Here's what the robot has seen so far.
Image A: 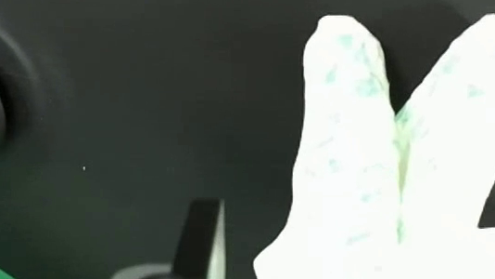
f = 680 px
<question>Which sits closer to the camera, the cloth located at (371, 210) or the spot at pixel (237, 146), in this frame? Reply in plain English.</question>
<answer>The closer one is the cloth located at (371, 210).</answer>
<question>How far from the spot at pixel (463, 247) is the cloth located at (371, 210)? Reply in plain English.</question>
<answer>Approximately 0.035 m.</answer>
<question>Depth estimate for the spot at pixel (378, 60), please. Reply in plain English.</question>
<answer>Depth: 0.333 m.</answer>
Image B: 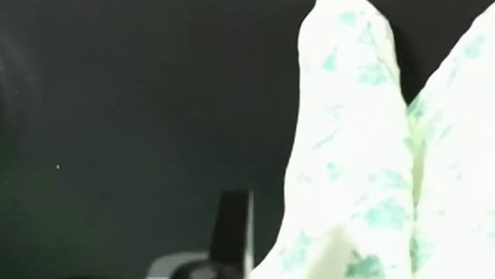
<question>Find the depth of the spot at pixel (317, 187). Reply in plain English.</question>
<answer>0.219 m from the camera.</answer>
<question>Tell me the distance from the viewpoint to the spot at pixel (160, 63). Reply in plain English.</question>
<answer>Approximately 0.352 m.</answer>
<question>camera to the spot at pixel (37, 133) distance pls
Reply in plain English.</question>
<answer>Estimated at 0.399 m.</answer>
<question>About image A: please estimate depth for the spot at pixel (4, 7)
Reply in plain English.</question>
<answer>0.417 m, roughly.</answer>
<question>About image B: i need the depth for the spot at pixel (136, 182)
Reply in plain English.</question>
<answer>It's roughly 0.393 m from the lens.</answer>
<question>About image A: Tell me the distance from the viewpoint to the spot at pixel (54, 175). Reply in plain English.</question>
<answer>0.464 m.</answer>
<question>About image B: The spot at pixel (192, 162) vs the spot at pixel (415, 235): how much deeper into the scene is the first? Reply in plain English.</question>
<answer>Roughly 0.169 m farther from the camera.</answer>
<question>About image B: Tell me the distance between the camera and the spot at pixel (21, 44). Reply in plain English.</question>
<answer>About 0.373 m.</answer>
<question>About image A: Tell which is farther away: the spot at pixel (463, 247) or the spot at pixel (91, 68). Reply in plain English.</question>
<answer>It's the spot at pixel (91, 68).</answer>
